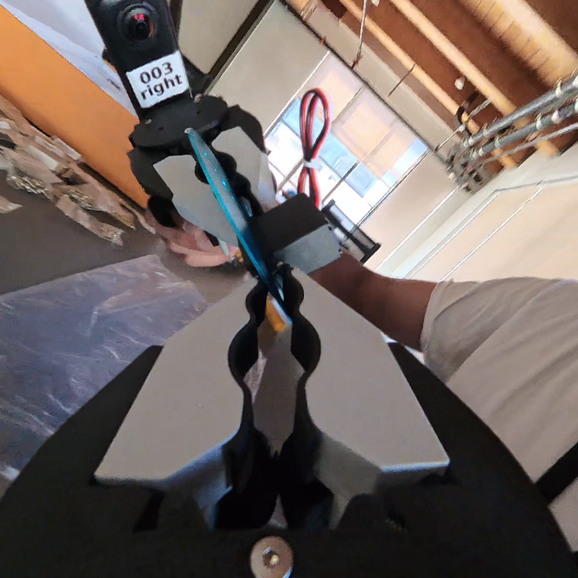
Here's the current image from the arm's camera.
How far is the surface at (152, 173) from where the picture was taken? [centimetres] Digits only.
23.8
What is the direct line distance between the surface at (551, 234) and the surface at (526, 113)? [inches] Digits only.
49.4
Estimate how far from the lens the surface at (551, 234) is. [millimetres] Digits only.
3281
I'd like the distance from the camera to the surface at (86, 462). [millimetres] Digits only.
63
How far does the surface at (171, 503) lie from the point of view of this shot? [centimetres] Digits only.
5.7
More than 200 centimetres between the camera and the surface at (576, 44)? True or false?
true
